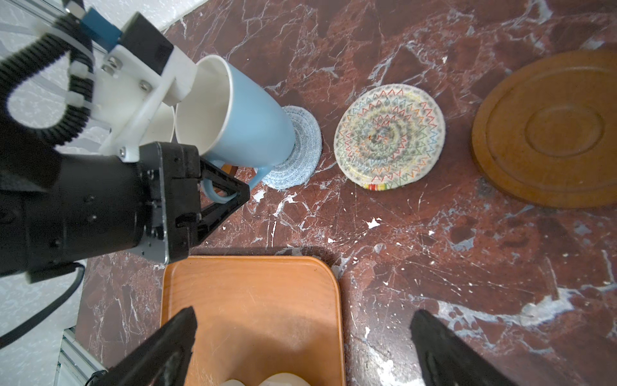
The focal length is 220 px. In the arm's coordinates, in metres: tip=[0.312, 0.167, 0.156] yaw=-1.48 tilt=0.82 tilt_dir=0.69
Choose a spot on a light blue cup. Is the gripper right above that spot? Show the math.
Light blue cup: at (240, 127)
Going straight down, the gripper lands at: (373, 272)
Offset right in the image ≈ -0.073 m
Offset up in the image ≈ 0.115 m
Image right, in the arm's axes = (cos(yaw), sin(yaw)) = (cos(-1.48), sin(-1.48)) = (0.091, -0.996)
Image up, in the arm's axes = (-sin(yaw), cos(yaw)) = (0.996, 0.091)
Move = offset right × image right + offset up × image up = -0.073 × (0.091, -0.996) + 0.115 × (0.996, 0.091) = (0.108, 0.083) m
Goal = tip + move = (0.312, 0.167) + (0.108, 0.083) = (0.420, 0.250) m
Length of the move = √(0.108² + 0.083²) = 0.136 m
Lined up (within 0.02 m)? 0.136 ≥ 0.02, so no
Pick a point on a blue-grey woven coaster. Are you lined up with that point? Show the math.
Blue-grey woven coaster: at (297, 157)
Going straight down, the gripper lands at: (373, 272)
Offset right in the image ≈ -0.082 m
Offset up in the image ≈ 0.126 m
Image right, in the arm's axes = (cos(yaw), sin(yaw)) = (cos(-1.48), sin(-1.48)) = (0.091, -0.996)
Image up, in the arm's axes = (-sin(yaw), cos(yaw)) = (0.996, 0.091)
Move = offset right × image right + offset up × image up = -0.082 × (0.091, -0.996) + 0.126 × (0.996, 0.091) = (0.118, 0.093) m
Goal = tip + move = (0.312, 0.167) + (0.118, 0.093) = (0.430, 0.260) m
Length of the move = √(0.118² + 0.093²) = 0.150 m
Lined up (within 0.02 m)? 0.150 ≥ 0.02, so no
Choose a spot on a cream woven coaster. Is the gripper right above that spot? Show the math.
Cream woven coaster: at (389, 137)
Going straight down, the gripper lands at: (373, 272)
Offset right in the image ≈ 0.026 m
Offset up in the image ≈ 0.126 m
Image right, in the arm's axes = (cos(yaw), sin(yaw)) = (cos(-1.48), sin(-1.48)) = (0.091, -0.996)
Image up, in the arm's axes = (-sin(yaw), cos(yaw)) = (0.996, 0.091)
Move = offset right × image right + offset up × image up = 0.026 × (0.091, -0.996) + 0.126 × (0.996, 0.091) = (0.128, -0.014) m
Goal = tip + move = (0.312, 0.167) + (0.128, -0.014) = (0.440, 0.153) m
Length of the move = √(0.128² + (-0.014)²) = 0.129 m
Lined up (within 0.02 m)? 0.129 ≥ 0.02, so no
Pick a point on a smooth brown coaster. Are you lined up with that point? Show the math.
Smooth brown coaster: at (550, 130)
Going straight down, the gripper lands at: (373, 272)
Offset right in the image ≈ 0.138 m
Offset up in the image ≈ 0.107 m
Image right, in the arm's axes = (cos(yaw), sin(yaw)) = (cos(-1.48), sin(-1.48)) = (0.091, -0.996)
Image up, in the arm's axes = (-sin(yaw), cos(yaw)) = (0.996, 0.091)
Move = offset right × image right + offset up × image up = 0.138 × (0.091, -0.996) + 0.107 × (0.996, 0.091) = (0.119, -0.128) m
Goal = tip + move = (0.312, 0.167) + (0.119, -0.128) = (0.431, 0.039) m
Length of the move = √(0.119² + (-0.128)²) = 0.175 m
Lined up (within 0.02 m)? 0.175 ≥ 0.02, so no
